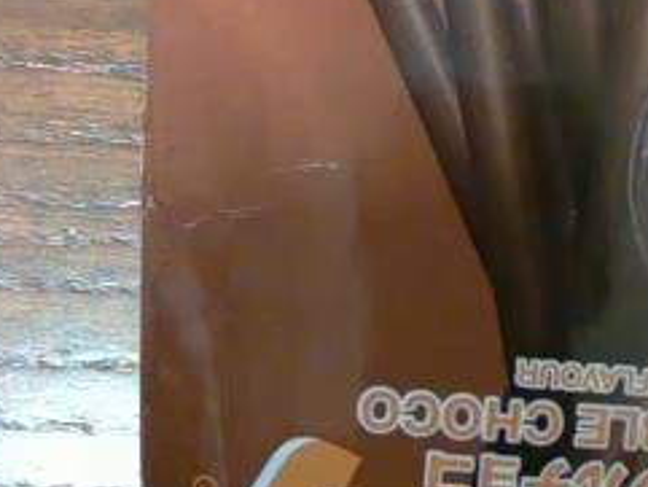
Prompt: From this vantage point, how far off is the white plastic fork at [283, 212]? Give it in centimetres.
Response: not in view

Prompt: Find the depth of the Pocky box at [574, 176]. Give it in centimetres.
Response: 6.8 cm

